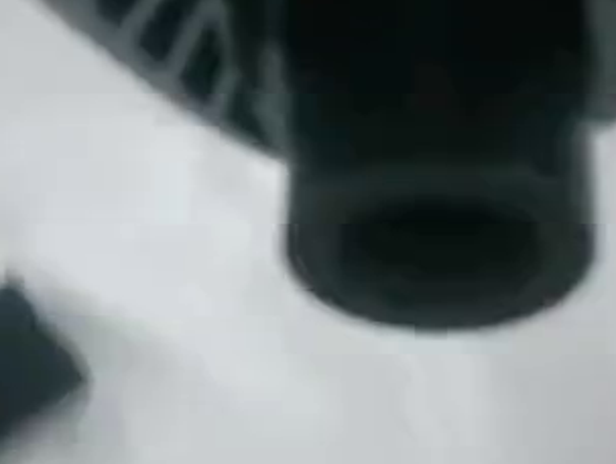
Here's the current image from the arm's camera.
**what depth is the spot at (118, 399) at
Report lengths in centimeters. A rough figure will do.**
~28cm.

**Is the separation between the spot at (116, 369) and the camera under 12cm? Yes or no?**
No.

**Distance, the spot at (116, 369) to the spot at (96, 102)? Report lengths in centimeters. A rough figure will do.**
~8cm.

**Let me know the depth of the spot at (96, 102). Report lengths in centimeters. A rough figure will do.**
~27cm.

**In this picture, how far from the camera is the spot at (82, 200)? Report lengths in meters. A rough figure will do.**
~0.28m.

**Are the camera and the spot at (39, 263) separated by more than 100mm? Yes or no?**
Yes.

